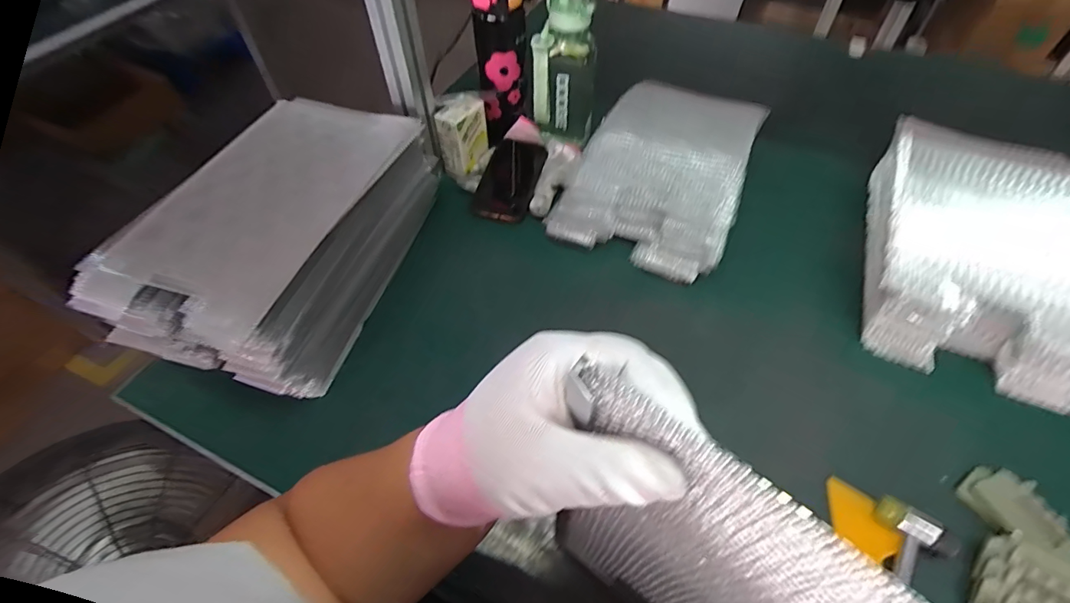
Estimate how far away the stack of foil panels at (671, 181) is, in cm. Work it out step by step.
Endpoints: (695, 92), (637, 267)
True size ≈ 24.5 cm
Size in the image = √((695 - 637)² + (267 - 92)²) = 184 px
Focal length ≈ 470 px
Depth = focal length × true size / size in the image = 470 × 24.5 / 184 = 62.6 cm
